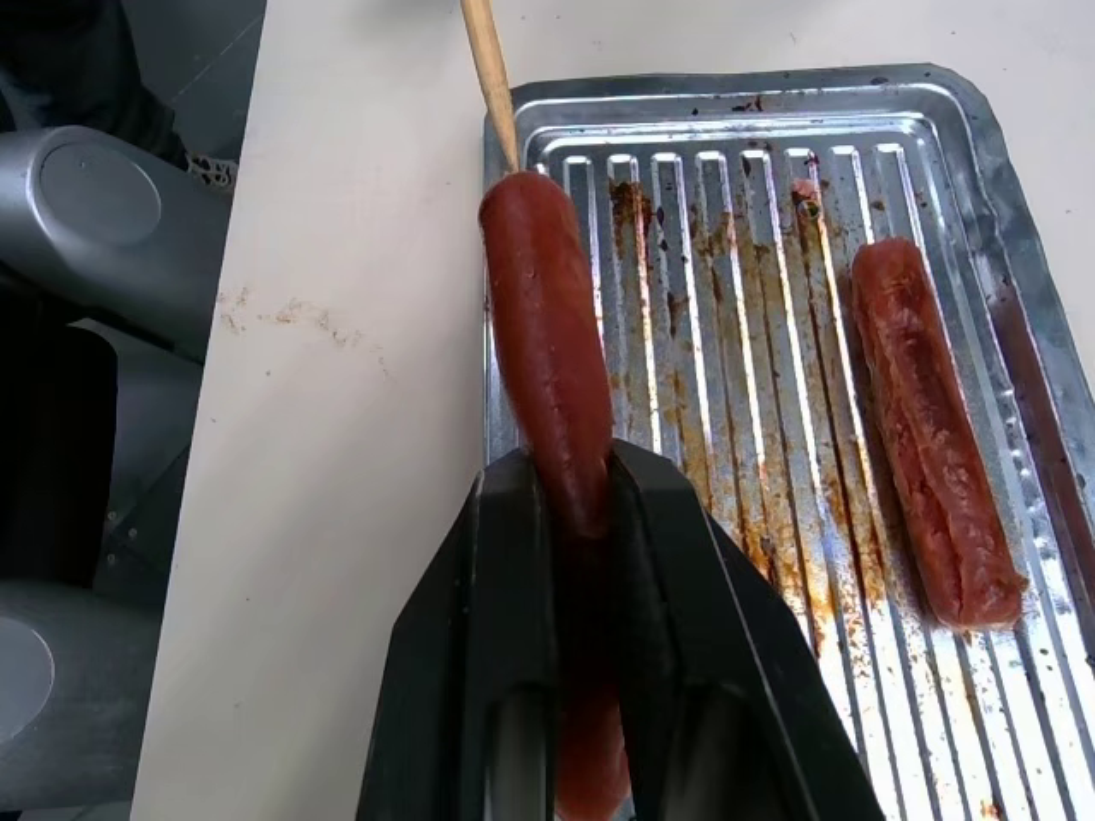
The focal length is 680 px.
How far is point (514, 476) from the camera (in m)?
0.084
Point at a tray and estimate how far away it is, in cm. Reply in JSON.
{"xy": [721, 272], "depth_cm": 18.4}
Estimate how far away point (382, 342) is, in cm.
18.5
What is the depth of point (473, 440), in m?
0.177
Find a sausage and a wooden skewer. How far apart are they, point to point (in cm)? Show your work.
Sausage: pixel (970, 580), depth ~ 14.5 cm
Wooden skewer: pixel (500, 94), depth ~ 13.4 cm
Difference across the image ~ 14.2 cm
Depth difference = 14.5 - 13.4 = 1.1 cm
Straight-line distance = sqrt(difference across the image**2 + depth difference**2) = sqrt(14.2**2 + 1.1**2) = 14.2 cm
